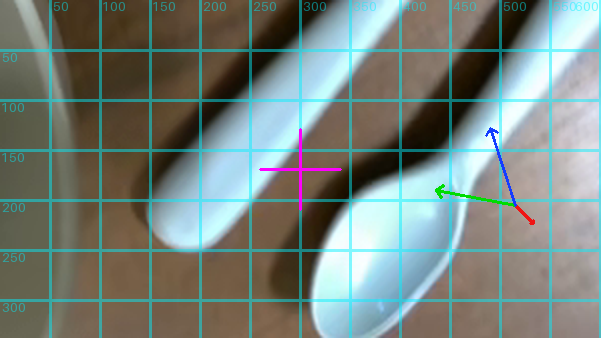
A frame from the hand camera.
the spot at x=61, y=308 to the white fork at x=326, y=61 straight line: 8.3cm
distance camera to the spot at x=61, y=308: 10.8cm
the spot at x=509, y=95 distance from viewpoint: 16.5cm
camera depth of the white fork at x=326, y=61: 15.6cm
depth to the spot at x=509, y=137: 18.0cm
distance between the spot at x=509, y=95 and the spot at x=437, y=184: 2.8cm
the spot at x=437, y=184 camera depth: 17.0cm
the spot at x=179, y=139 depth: 16.8cm
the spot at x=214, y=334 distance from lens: 18.9cm
